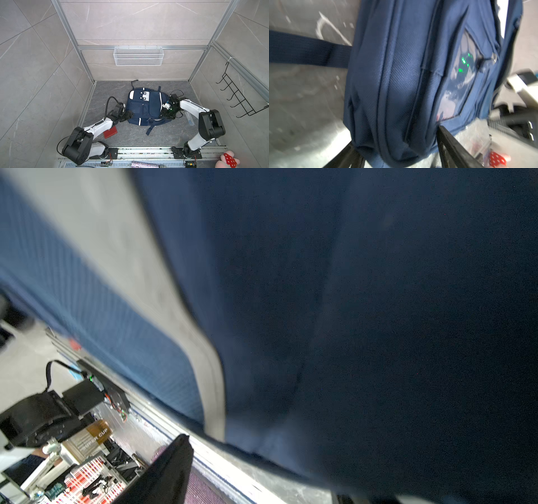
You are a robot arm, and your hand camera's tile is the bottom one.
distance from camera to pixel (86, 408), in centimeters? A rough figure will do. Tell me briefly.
The z-distance from the camera to pixel (86, 408) is 42 cm.
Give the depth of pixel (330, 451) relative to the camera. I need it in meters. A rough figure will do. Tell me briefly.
In this image, the depth of pixel (330, 451) is roughly 0.09 m.
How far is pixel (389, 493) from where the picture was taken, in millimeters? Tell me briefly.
From the viewpoint of this photo, pixel (389, 493) is 102 mm away.
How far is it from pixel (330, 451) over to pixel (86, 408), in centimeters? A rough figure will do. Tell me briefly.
The 3D distance between pixel (330, 451) and pixel (86, 408) comes to 55 cm.
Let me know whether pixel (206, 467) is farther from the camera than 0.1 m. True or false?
true
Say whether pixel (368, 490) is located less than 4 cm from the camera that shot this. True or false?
false
